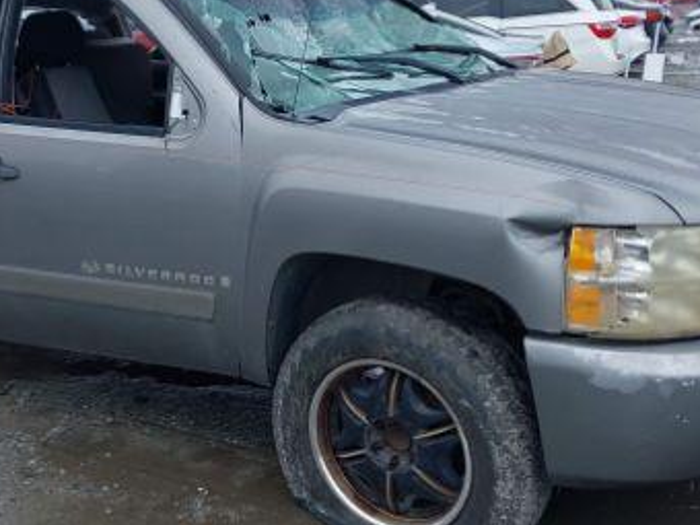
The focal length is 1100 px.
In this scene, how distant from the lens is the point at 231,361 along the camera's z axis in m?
3.65

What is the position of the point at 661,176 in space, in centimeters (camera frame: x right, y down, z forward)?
(84, -23, 307)

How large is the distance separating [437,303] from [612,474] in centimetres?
70

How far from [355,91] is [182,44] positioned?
0.63 meters

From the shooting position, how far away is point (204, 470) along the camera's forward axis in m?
3.98

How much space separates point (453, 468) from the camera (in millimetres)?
3339

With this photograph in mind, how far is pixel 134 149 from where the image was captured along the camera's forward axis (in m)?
3.63

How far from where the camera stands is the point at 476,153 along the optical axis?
10.2ft

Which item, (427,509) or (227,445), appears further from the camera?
(227,445)

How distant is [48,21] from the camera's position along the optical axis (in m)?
4.27

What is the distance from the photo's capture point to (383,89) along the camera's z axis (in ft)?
12.9

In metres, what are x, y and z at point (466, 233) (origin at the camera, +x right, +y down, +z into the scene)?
(0.31, -0.08, 3.03)

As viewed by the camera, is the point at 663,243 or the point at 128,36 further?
the point at 128,36

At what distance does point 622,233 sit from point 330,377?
0.99m

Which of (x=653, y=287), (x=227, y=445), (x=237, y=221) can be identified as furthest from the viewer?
(x=227, y=445)

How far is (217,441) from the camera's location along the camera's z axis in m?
4.23

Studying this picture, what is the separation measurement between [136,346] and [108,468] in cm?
50

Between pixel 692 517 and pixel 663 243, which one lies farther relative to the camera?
pixel 692 517

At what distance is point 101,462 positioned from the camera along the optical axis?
403 cm

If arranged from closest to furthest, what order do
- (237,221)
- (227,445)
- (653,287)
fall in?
1. (653,287)
2. (237,221)
3. (227,445)

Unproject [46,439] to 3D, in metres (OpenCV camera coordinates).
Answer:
(-1.19, 0.70, 4.22)

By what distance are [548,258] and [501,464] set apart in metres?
0.62

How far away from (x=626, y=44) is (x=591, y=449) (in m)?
10.8
